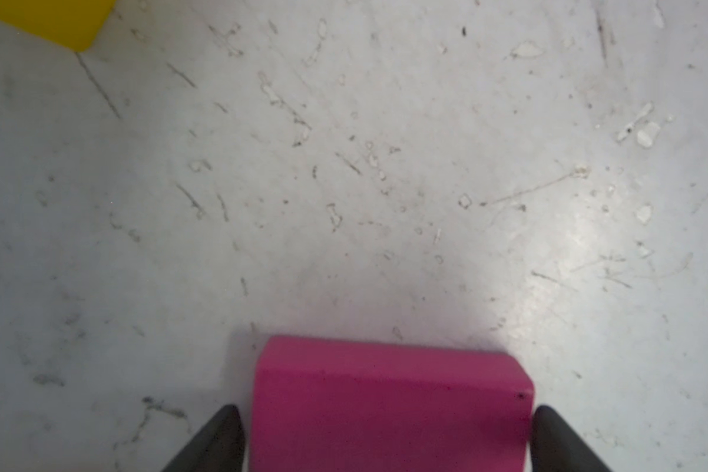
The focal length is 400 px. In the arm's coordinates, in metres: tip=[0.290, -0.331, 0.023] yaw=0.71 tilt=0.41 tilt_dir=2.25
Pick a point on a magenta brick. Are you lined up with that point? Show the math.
Magenta brick: pixel (387, 437)
Spot straight below the gripper: (387, 434)
Offset right in the image: about 0.000 m
Offset up in the image: about 0.004 m
Image right, in the arm's axes = (cos(yaw), sin(yaw)) = (cos(0.71), sin(0.71)) = (0.758, 0.652)
Image up, in the arm's axes = (-sin(yaw), cos(yaw)) = (-0.652, 0.758)
Move = offset right * image right + offset up * image up = 0.000 * (0.758, 0.652) + 0.004 * (-0.652, 0.758) = (-0.003, 0.003) m
Goal = tip + move = (0.290, -0.331) + (-0.003, 0.003) = (0.287, -0.328) m
Distance to move = sqrt((-0.003)^2 + 0.003^2) = 0.004 m
Lined up (within 0.02 m)? 0.004 < 0.02, so yes
